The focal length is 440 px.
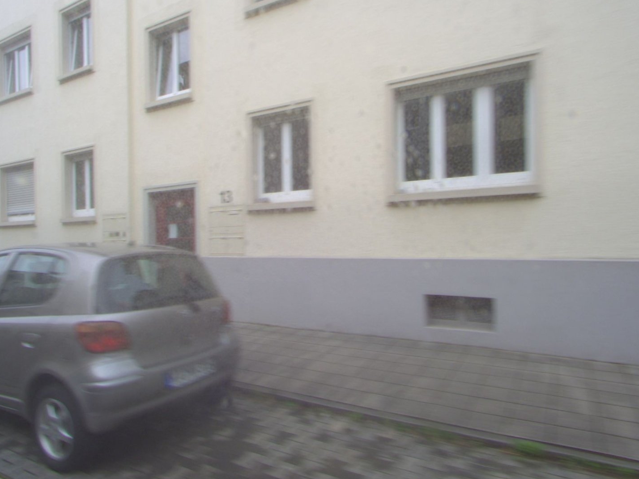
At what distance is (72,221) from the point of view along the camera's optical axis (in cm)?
948

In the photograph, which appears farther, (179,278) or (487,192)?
(487,192)

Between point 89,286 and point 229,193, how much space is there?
453 cm

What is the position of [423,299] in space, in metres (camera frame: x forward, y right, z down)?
(5.72, 1.32, 0.75)

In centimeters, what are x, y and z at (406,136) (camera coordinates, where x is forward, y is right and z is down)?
(612, 118, -136)

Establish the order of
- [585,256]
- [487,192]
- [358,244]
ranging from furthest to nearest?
[358,244]
[487,192]
[585,256]

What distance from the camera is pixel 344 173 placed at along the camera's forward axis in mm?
6328

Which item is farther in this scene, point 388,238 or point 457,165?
point 457,165

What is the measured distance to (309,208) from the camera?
6579mm

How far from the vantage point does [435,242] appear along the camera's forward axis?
5722 mm

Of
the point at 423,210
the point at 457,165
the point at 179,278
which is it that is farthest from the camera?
the point at 457,165

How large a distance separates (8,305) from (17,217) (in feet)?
31.0

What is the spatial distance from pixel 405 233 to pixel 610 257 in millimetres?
2220

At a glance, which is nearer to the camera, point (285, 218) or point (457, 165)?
point (285, 218)

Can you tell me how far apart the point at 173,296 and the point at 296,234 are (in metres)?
3.52

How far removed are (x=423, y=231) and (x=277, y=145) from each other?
4395mm

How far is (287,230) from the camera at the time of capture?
6.78 metres

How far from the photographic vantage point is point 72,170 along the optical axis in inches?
383

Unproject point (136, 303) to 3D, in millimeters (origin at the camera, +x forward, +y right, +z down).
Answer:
(3038, -1299, 434)

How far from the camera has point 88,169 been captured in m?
9.53

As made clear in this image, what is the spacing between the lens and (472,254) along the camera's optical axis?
552cm

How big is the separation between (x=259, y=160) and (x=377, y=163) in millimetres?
2129

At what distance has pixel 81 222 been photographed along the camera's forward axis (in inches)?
367
